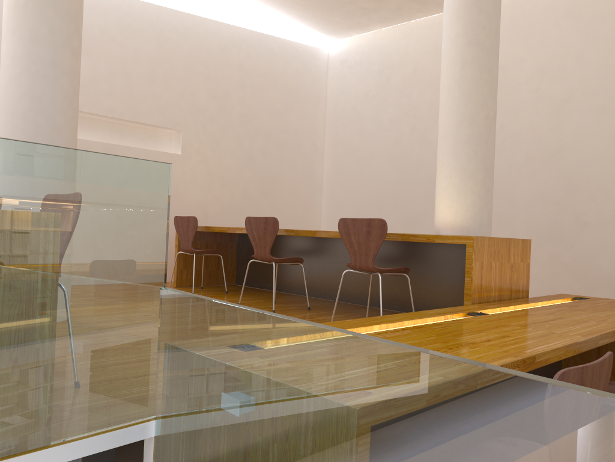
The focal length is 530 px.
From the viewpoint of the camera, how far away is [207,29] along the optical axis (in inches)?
236

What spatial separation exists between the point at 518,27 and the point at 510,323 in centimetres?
421

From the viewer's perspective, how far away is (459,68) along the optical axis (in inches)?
156

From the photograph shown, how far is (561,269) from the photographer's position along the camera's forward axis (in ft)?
16.6

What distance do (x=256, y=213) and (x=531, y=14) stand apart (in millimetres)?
3681

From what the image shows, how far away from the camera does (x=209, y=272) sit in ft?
18.0

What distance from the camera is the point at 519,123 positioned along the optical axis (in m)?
5.41

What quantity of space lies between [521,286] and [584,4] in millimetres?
3192

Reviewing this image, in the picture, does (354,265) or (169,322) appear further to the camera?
(354,265)

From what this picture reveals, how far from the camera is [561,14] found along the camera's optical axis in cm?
515

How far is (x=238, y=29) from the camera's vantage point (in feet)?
20.6

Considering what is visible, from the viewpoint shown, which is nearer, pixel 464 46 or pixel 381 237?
pixel 381 237

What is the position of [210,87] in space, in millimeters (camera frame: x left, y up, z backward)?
(1100, 1624, -6038)

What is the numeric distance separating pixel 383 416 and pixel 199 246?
4642 mm

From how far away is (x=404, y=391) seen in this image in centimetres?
88

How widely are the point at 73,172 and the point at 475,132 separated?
10.4 ft

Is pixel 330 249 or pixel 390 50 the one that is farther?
pixel 390 50

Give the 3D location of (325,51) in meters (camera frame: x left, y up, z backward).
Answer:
(-0.25, 2.47, -7.33)

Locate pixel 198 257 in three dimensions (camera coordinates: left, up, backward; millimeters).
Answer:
(1102, -264, -5382)

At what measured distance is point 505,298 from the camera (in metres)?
3.26

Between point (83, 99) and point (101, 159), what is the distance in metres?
4.06

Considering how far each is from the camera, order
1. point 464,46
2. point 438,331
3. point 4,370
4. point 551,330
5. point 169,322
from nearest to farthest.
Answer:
point 4,370, point 169,322, point 438,331, point 551,330, point 464,46

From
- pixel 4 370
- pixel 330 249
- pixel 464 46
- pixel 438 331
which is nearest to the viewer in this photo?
pixel 4 370
